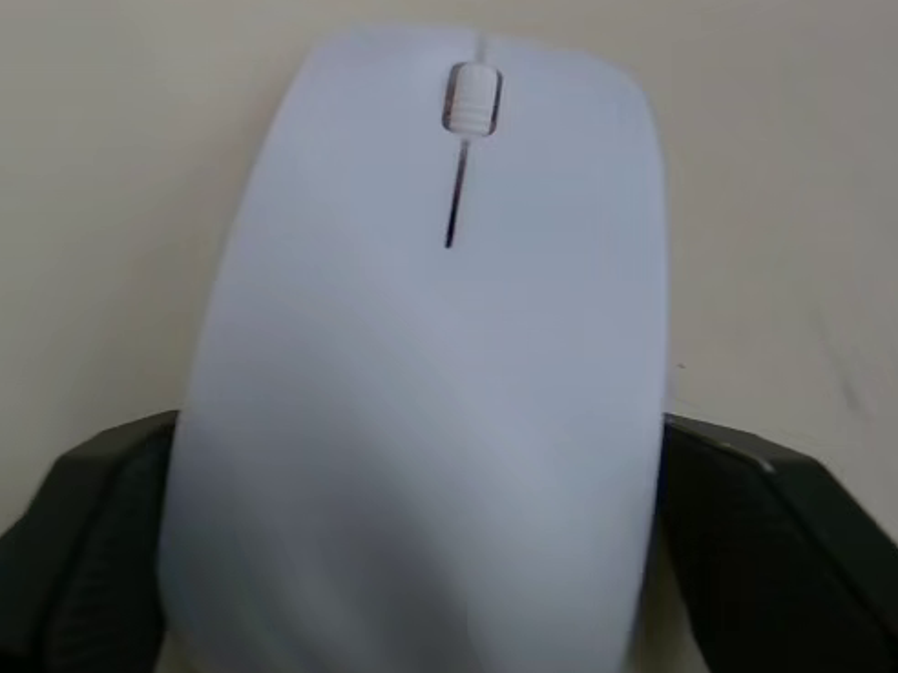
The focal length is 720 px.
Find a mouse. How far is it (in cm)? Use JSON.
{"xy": [413, 473], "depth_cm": 7.2}
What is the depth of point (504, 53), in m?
0.108
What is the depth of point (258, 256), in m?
0.087
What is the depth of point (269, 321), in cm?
8.2
